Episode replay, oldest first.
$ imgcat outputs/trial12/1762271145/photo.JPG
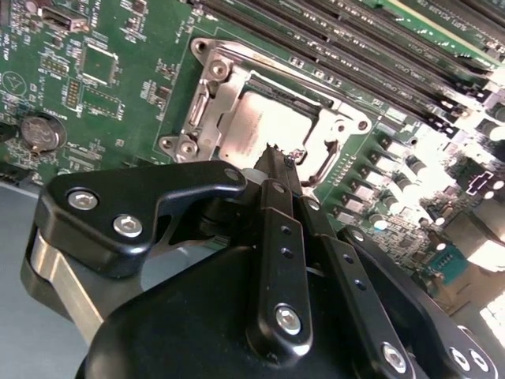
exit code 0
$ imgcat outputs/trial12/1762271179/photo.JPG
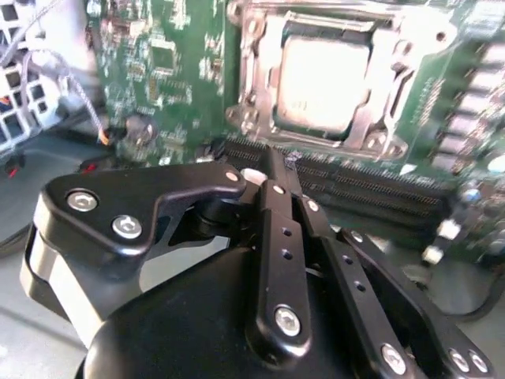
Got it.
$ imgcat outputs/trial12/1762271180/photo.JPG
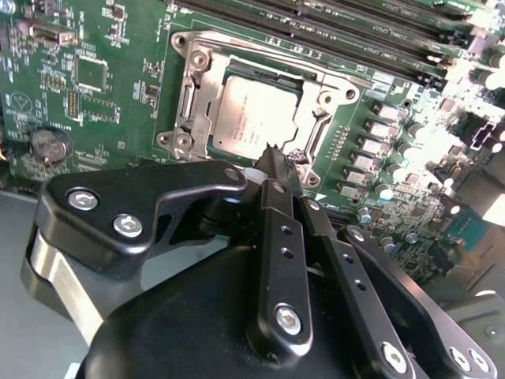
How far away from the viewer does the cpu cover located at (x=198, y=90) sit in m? 0.166 m
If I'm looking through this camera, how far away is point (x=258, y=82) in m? 0.161 m
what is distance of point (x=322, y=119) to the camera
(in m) 0.171 m
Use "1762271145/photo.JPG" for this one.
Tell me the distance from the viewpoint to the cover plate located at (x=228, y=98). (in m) 0.158 m
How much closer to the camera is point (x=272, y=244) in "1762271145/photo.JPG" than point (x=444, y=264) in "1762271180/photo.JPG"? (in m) 0.118 m
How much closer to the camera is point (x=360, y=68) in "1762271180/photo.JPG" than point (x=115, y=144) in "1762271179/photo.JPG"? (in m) 0.073 m
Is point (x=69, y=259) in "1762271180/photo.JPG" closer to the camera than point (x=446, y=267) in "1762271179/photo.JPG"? yes
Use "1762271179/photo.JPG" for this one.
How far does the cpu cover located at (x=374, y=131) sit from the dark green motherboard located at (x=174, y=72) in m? 0.119 m
